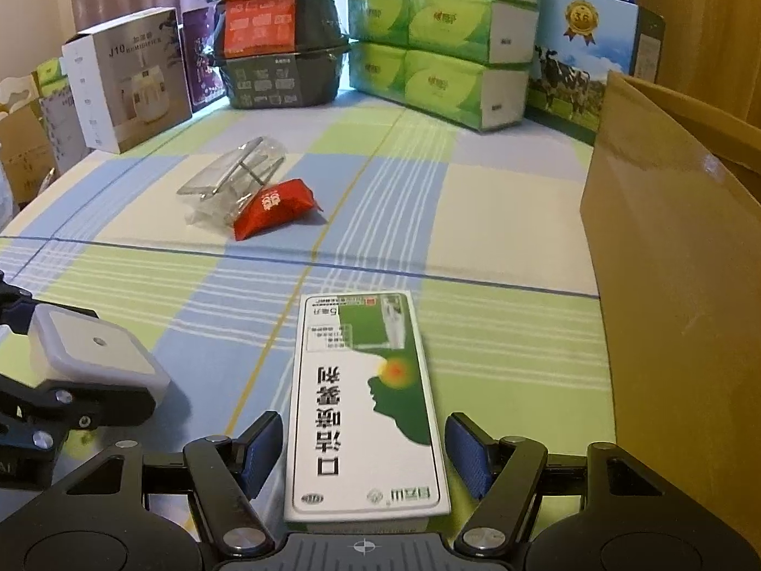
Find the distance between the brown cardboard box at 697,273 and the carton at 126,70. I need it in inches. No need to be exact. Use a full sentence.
distance from the brown cardboard box at 697,273 to the carton at 126,70 is roughly 23 in
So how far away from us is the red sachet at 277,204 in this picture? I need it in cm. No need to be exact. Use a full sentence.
The z-distance from the camera to the red sachet at 277,204 is 29 cm.
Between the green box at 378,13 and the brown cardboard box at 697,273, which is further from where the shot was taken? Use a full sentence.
Comparing the green box at 378,13 and the brown cardboard box at 697,273, the more distant object is the green box.
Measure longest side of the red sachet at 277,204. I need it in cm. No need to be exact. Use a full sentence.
Based on the photo, the length of the red sachet at 277,204 is estimated at 6 cm.
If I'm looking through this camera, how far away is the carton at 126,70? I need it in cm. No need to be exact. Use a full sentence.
The estimated depth of the carton at 126,70 from the camera is 39 cm.
